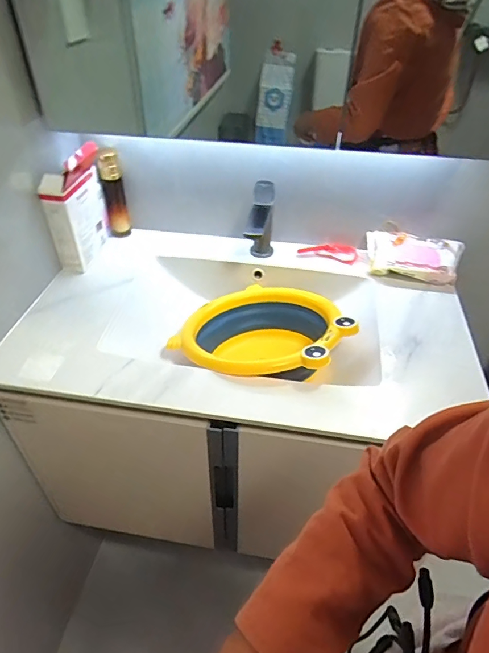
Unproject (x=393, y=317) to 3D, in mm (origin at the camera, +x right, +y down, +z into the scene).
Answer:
(271, -17, 794)

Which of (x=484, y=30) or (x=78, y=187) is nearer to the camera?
(x=78, y=187)

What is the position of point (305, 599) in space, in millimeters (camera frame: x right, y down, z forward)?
(43, 190, 299)

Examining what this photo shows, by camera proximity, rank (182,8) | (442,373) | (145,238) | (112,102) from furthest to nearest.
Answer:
1. (182,8)
2. (112,102)
3. (145,238)
4. (442,373)

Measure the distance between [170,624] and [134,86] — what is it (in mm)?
1463

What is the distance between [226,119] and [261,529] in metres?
2.197

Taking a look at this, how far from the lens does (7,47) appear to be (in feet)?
2.223

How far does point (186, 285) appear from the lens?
100.6 centimetres

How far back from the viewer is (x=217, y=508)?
0.842 meters

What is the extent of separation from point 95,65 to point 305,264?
75.9 centimetres

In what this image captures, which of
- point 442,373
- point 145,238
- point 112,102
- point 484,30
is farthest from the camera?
point 484,30

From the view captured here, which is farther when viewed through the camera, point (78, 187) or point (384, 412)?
point (78, 187)

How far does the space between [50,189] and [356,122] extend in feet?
2.819

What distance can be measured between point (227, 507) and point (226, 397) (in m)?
0.301

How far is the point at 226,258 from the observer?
969 millimetres

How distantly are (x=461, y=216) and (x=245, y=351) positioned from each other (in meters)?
0.515

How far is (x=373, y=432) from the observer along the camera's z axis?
625mm

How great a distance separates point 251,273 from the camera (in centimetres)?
97.4

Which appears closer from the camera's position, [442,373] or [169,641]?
[442,373]

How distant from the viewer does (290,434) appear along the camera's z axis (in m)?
0.650

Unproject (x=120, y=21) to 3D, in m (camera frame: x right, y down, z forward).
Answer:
(-0.302, -0.739, 1.067)

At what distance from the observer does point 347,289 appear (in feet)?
3.103

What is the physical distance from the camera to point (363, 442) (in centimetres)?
62.3
